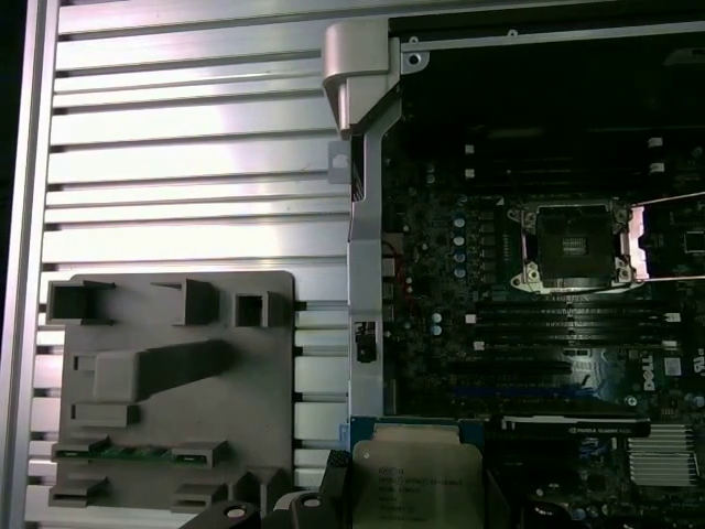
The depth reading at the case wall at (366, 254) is 214mm.
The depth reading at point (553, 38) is 215mm.
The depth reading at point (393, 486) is 131mm.
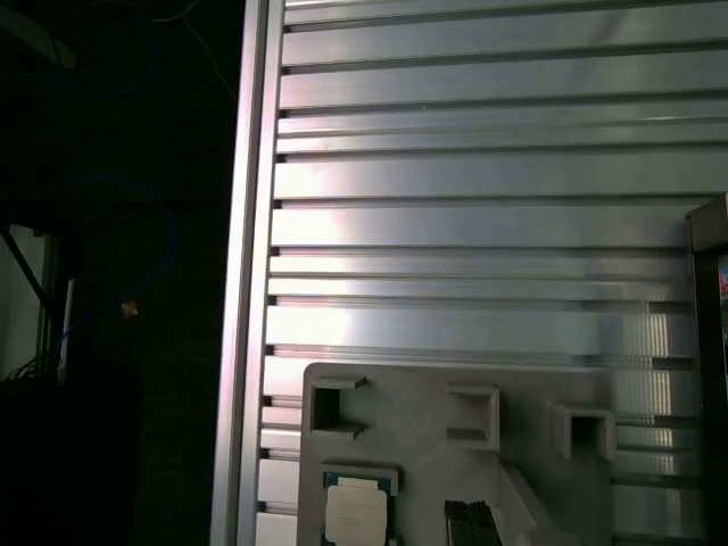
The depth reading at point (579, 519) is 305mm.
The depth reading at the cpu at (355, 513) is 312mm.
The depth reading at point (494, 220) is 342mm.
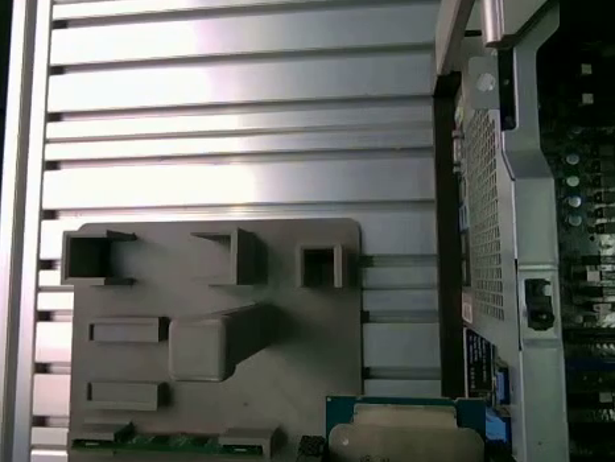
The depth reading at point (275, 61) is 402mm.
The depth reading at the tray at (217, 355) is 241mm.
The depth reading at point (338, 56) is 395mm.
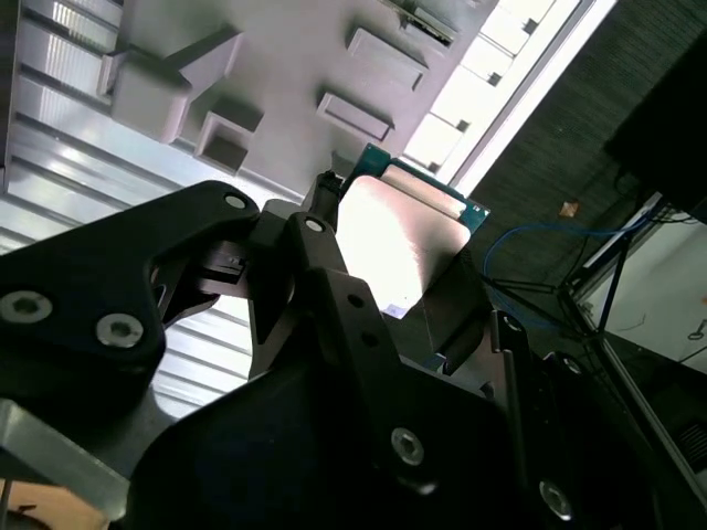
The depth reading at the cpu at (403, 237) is 148mm.
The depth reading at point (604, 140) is 1187mm.
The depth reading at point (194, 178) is 366mm.
